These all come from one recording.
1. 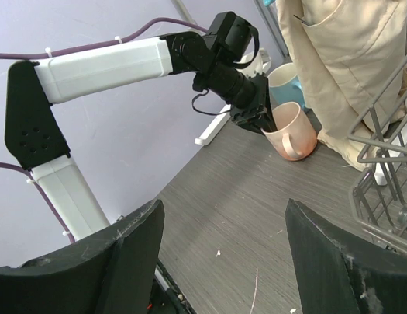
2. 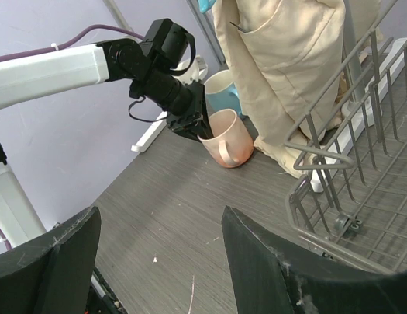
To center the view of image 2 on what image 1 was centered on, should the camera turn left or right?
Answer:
Left.
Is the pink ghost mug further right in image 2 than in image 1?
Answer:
No.
